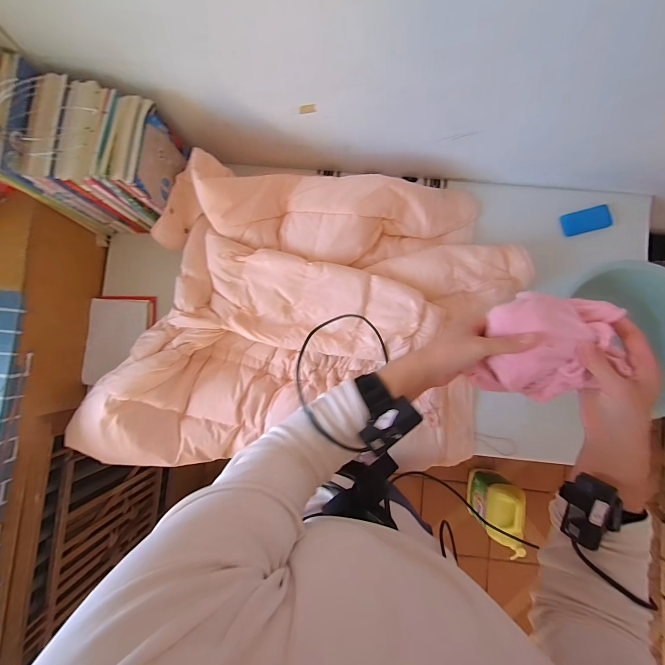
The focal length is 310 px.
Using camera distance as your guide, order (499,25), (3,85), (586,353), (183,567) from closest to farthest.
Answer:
(183,567)
(586,353)
(3,85)
(499,25)

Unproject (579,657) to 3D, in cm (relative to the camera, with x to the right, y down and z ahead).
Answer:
(23.2, 30.5, 29.5)

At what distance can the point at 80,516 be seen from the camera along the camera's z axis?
734 millimetres

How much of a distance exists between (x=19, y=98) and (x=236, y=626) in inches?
30.10

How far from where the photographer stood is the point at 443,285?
0.627 metres

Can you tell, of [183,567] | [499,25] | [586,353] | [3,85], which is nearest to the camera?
[183,567]

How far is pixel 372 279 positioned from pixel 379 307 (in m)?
0.056

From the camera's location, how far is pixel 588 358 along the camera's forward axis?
360 mm

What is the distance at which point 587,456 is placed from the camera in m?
0.373

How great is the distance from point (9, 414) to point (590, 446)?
2.883 feet

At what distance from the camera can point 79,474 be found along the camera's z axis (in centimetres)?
72.3

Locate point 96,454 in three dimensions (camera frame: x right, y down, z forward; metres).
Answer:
(-0.457, 0.237, 0.610)

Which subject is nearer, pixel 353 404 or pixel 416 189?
pixel 353 404

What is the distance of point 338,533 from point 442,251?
1.764ft

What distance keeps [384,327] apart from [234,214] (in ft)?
1.168

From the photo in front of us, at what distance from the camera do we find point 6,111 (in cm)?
48.8

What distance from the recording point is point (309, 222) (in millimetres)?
614

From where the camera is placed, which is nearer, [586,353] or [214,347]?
[586,353]

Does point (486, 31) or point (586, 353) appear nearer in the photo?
point (586, 353)

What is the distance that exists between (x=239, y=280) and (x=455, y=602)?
57.2cm

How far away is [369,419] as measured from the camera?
1.206 ft

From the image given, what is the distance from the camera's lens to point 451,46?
0.654 meters

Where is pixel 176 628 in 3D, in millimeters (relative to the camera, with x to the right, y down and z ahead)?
(-69, 132, 140)
